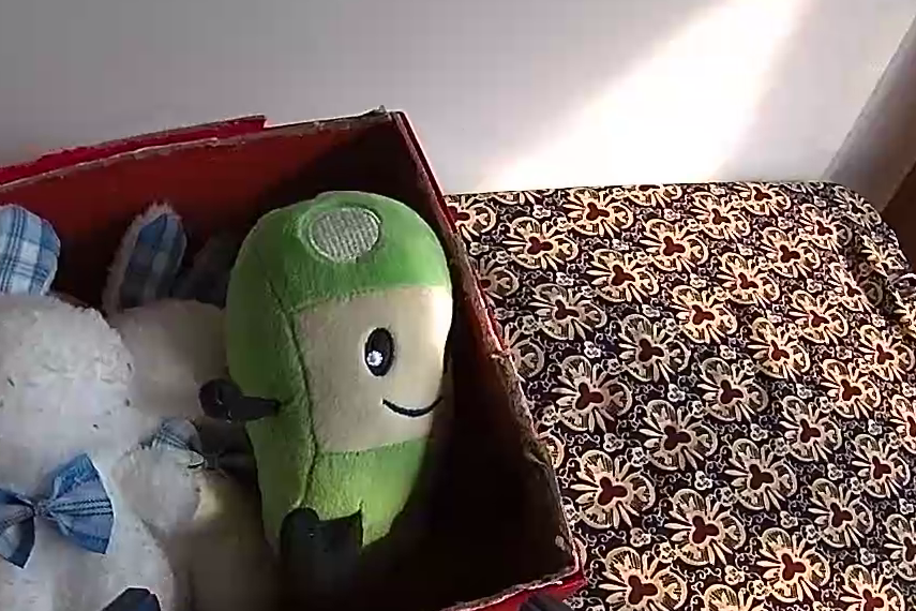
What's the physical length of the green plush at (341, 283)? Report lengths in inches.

4.2

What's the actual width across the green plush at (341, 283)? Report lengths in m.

0.068

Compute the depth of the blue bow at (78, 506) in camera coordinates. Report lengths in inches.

8.5

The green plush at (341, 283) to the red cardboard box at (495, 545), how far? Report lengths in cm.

9.7

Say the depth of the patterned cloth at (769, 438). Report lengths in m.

0.395

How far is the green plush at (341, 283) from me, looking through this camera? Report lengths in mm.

237

